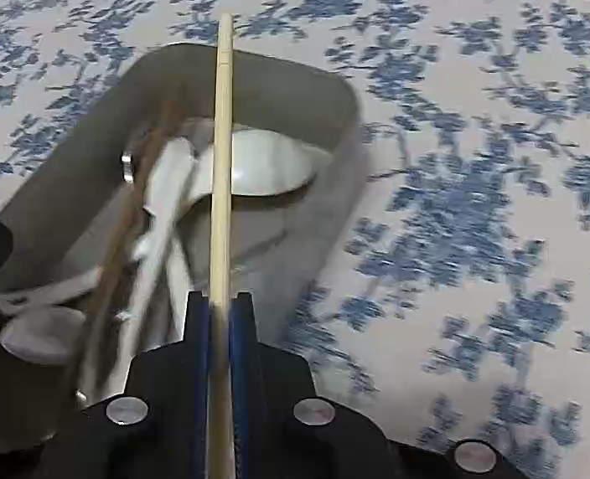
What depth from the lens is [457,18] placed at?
339 millimetres

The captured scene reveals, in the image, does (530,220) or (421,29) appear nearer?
(530,220)

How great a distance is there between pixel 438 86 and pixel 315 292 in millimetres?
156

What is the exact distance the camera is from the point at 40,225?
224mm

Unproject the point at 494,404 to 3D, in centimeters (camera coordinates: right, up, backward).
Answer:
(8.4, -6.9, -19.6)

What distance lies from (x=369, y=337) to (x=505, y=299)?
6.6 centimetres

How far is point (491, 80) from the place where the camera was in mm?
299

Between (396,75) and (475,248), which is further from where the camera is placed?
(396,75)

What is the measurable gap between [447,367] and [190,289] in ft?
0.382

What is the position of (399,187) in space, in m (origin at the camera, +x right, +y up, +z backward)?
(0.054, 0.026, -0.260)

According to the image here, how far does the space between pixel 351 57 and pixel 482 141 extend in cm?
10.5

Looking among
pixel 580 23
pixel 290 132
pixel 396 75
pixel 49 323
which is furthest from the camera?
pixel 580 23

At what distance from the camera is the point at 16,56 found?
0.361m

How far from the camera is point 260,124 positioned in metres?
0.279

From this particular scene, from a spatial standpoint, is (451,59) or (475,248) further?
(451,59)

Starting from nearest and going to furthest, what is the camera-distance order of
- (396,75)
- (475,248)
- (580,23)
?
(475,248), (396,75), (580,23)

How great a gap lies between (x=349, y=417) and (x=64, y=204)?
0.199 m

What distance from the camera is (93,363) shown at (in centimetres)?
20.7

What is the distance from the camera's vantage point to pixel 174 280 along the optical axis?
0.221 metres

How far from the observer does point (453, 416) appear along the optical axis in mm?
195

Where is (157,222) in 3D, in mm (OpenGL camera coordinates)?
(-63, 7, -231)

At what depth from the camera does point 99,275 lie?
0.223m
